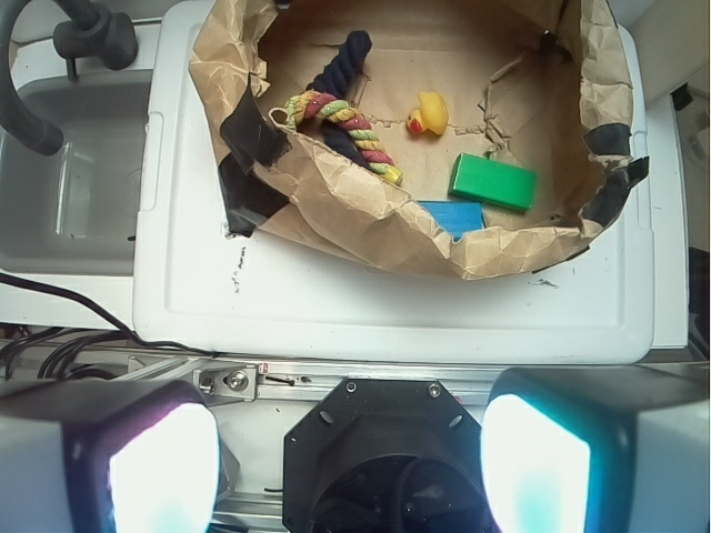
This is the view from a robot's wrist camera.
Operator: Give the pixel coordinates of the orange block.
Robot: No orange block in this image
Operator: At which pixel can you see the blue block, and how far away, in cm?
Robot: (453, 213), 27.5 cm
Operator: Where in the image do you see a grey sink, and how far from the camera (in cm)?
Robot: (66, 189), 34.8 cm
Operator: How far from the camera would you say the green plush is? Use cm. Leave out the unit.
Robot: Green plush not found
